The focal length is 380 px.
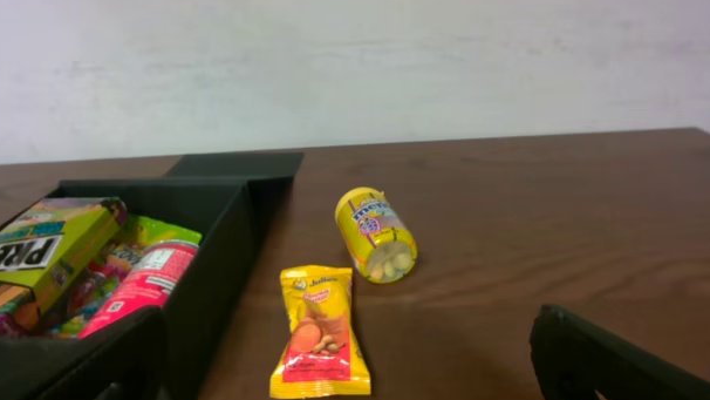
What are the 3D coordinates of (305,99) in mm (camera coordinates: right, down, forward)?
(-76, -154, 578)

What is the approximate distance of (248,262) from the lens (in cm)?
36.7

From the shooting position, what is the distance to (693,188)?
0.460 meters

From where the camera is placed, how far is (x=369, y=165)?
21.57 inches

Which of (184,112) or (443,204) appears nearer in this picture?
(443,204)

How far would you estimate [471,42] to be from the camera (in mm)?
539

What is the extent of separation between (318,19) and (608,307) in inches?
18.60

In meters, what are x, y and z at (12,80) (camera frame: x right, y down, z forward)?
(-0.524, -0.183, 0.559)

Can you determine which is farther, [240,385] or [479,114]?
[479,114]

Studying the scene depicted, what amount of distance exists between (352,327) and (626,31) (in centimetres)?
56.3

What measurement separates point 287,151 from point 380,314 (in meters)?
0.359

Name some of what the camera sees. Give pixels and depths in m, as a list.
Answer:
- container (225, 291): 0.313 m

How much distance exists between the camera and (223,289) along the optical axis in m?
0.308

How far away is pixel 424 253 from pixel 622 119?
45.1 centimetres

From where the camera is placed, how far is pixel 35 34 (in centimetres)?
52.6

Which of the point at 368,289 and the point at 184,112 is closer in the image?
the point at 368,289

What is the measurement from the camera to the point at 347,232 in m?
0.348

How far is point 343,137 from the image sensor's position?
611mm
